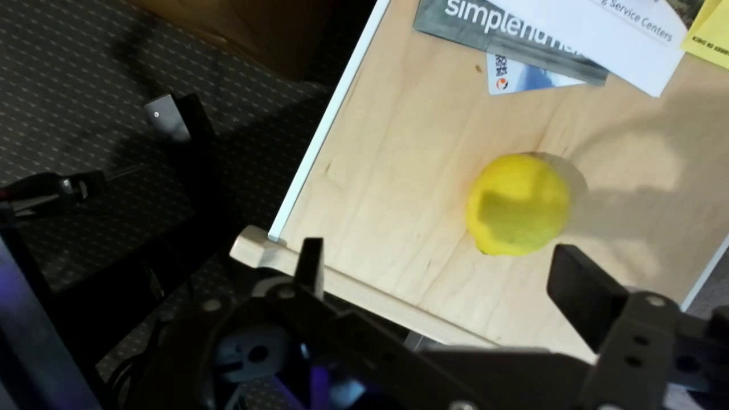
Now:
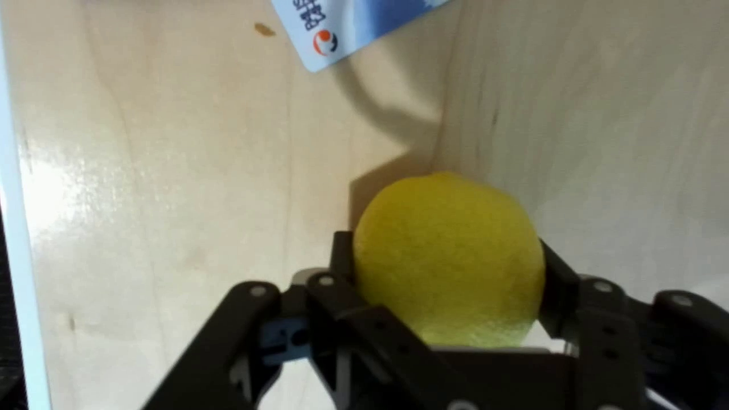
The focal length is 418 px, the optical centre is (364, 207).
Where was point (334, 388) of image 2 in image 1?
on the gripper
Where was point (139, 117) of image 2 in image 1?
[409, 85]
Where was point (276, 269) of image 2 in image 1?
[431, 183]
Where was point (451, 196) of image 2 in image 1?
[540, 166]
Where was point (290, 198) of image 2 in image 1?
[454, 149]
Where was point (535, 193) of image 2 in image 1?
[575, 197]
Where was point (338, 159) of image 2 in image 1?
[484, 139]
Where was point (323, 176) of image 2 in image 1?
[474, 145]
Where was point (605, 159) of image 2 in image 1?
[617, 193]
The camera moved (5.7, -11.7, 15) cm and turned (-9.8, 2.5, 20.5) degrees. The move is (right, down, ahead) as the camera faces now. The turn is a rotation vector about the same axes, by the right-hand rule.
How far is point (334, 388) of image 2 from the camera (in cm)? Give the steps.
In image 1: it moves with the camera, so can't triangulate
Estimated depth ~ 10.9 cm
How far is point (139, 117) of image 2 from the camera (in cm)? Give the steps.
In image 1: (409, 85)
Lens distortion: small
Without the rotation = (409, 85) rotated by (9.8, -2.5, -20.5) degrees = (332, -1)
Disparity in x = 332 - 139 = 193 px
Pixels from centre = 332 - 364 = -32 px
Depth = (focal length * move right - pixels from centre * move ahead) / disparity = (418 * 5.7 - (-32) * 15) / 193 = (2382.6 - (-480)) / 193 = 2862.6 / 193 = 14.8 cm
